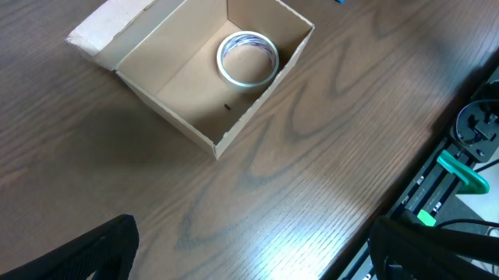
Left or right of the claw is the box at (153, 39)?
left
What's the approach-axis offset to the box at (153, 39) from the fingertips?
24.1 cm
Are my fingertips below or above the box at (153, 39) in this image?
below
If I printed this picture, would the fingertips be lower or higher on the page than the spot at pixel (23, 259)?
higher
